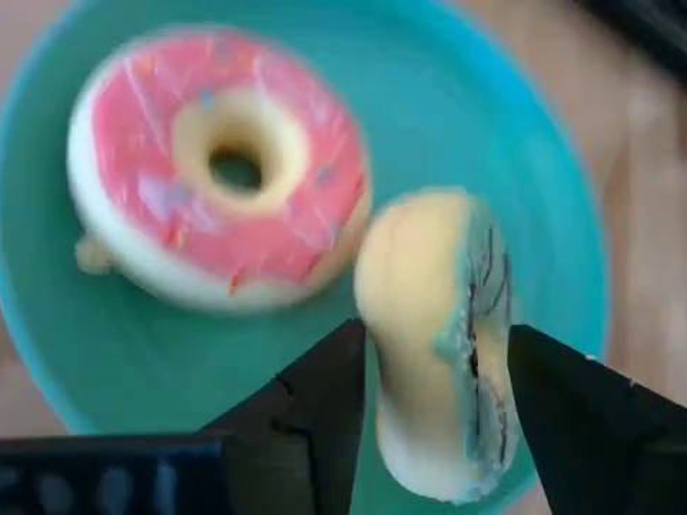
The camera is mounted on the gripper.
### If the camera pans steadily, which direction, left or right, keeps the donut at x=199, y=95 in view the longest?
Left.

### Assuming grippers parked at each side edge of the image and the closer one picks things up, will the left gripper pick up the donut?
Yes.

